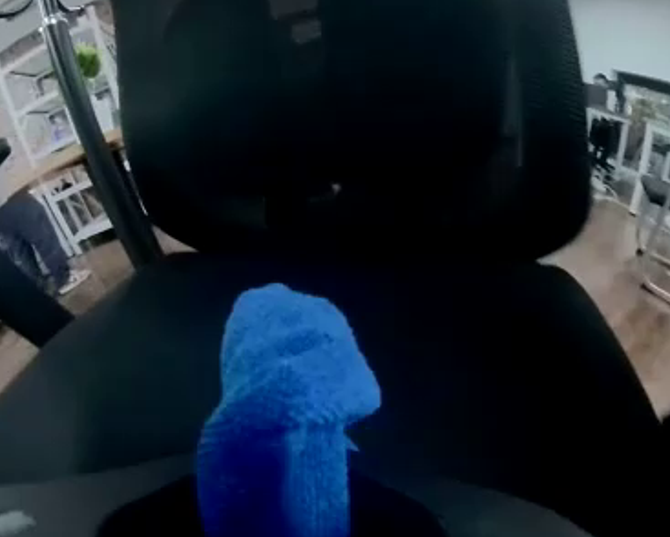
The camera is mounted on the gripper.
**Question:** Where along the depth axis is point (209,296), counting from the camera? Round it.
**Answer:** It's 24 centimetres away.

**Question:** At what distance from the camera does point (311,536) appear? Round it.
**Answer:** Estimated at 5 centimetres.

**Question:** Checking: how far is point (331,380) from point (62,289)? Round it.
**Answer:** They're about 229 centimetres apart.

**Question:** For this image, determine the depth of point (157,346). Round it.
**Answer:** Maybe 19 centimetres.

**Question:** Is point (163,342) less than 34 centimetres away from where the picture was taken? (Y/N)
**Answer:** Y

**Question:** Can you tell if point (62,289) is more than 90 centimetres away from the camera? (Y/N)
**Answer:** Y

